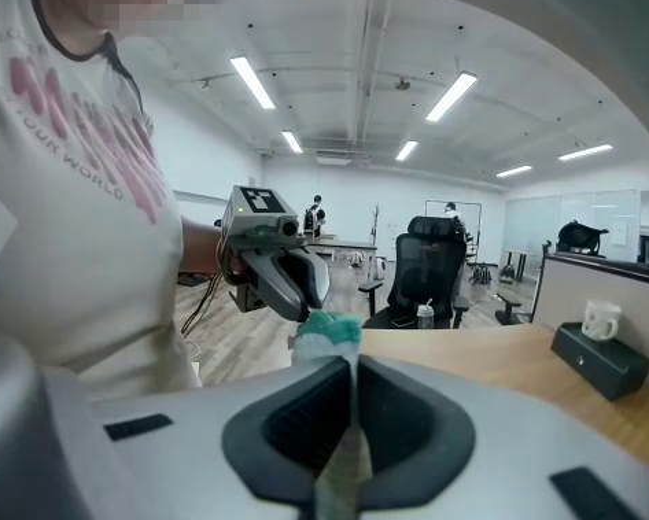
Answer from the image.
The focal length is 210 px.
From the viewpoint of this photo, the spot at pixel (272, 301) is 0.2 m away.
Measured from the camera, the farther of the spot at pixel (332, 162) and the spot at pixel (266, 128) is the spot at pixel (332, 162).
The vector from the spot at pixel (471, 132) to the spot at pixel (272, 301) has a length of 5.3 m.
Of the spot at pixel (336, 80) and the spot at pixel (415, 236), the one farther from the camera is the spot at pixel (336, 80).
The image puts the spot at pixel (471, 132) at a depth of 3.3 m.
The scene depth at the spot at pixel (365, 78) is 2.5 m.
The spot at pixel (266, 128) lies at a distance from the spot at pixel (415, 236) of about 4.6 m.
Taking depth into account, the spot at pixel (336, 80) and the spot at pixel (332, 162) are 2.5 m apart.
